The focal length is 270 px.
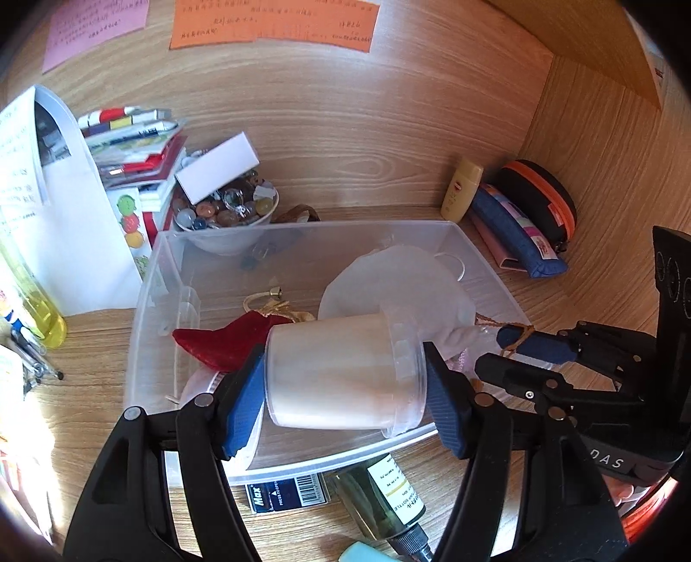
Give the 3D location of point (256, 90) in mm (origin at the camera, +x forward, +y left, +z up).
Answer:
(210, 91, 193)

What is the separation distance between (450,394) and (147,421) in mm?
104

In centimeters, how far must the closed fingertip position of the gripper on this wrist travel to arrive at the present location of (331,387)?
3.1

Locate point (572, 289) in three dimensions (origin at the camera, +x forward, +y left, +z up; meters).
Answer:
(0.309, -0.360, -0.016)

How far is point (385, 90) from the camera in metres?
0.250

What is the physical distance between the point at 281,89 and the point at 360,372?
0.271m

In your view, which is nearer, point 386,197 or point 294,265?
point 294,265

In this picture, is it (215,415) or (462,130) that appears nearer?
(215,415)

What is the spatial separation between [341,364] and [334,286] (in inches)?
3.22

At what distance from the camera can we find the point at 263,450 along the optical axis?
0.473 ft

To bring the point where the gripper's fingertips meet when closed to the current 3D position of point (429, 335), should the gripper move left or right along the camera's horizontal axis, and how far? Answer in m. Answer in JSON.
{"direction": "right", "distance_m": 0.049}

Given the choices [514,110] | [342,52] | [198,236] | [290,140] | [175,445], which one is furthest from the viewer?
[514,110]

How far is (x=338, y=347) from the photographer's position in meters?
0.109

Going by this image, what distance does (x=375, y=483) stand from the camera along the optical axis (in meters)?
0.110

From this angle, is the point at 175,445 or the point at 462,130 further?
the point at 462,130

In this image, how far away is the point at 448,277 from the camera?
166 mm

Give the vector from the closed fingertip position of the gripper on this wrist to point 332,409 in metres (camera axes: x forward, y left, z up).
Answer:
(-0.030, 0.005, -0.019)

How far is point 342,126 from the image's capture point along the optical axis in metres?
0.272

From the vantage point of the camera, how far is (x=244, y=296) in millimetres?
224

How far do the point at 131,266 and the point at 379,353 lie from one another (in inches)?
7.97

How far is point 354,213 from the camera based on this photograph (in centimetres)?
34.8

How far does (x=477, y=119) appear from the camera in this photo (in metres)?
0.304

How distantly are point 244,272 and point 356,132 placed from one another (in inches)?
8.17

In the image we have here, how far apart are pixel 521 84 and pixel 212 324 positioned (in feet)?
1.717

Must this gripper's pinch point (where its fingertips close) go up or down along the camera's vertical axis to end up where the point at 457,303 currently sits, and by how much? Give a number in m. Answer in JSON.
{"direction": "up", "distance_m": 0.020}

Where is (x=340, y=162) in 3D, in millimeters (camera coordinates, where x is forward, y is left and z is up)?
(307, 6, 145)

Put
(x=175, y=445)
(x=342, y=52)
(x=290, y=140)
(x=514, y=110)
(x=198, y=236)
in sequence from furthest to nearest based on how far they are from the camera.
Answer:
(x=514, y=110) > (x=290, y=140) > (x=342, y=52) > (x=198, y=236) > (x=175, y=445)
